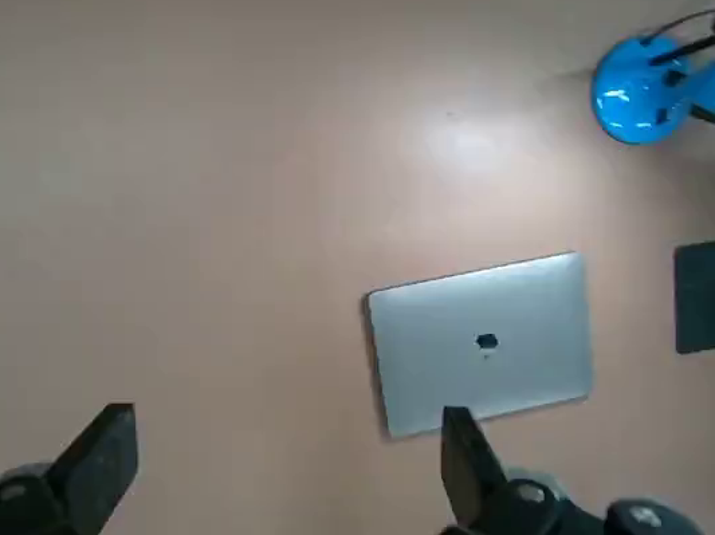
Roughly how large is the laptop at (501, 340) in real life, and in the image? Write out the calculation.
Physical size ≈ 29.8 cm
Edge pixels: (379, 365), (588, 324)
Apparent size = sqrt((588 - 379)^2 + (365 - 324)^2) = 213 px
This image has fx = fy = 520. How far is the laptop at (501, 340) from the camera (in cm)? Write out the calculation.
Depth = focal length * physical size / apparent size = 520 * 29.8 / 213 = 72.8 cm
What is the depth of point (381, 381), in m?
0.700
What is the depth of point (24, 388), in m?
0.659
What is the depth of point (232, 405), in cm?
69.1
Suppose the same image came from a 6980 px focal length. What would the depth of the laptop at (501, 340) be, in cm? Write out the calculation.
Depth = focal length * physical size / apparent size = 6980 * 29.8 / 213 = 976.5 cm
